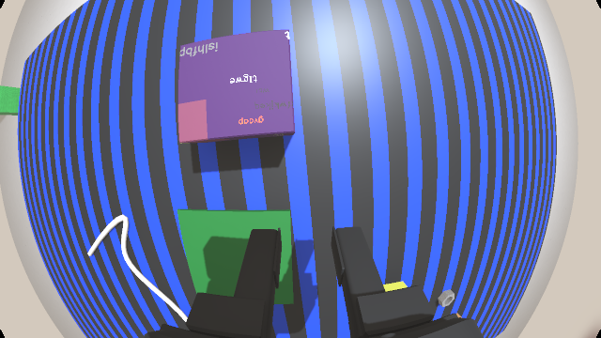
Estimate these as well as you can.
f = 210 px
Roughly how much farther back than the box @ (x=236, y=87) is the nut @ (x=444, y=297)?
7.3 centimetres.
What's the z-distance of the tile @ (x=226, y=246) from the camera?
15.8 centimetres.
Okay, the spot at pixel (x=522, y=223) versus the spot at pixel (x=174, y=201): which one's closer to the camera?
The spot at pixel (x=174, y=201).
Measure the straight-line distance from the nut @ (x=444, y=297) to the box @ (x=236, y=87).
29.4 centimetres.
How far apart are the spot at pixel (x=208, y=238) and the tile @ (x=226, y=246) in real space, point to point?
1.6 centimetres.
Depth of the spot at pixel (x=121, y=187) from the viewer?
14.9 centimetres.
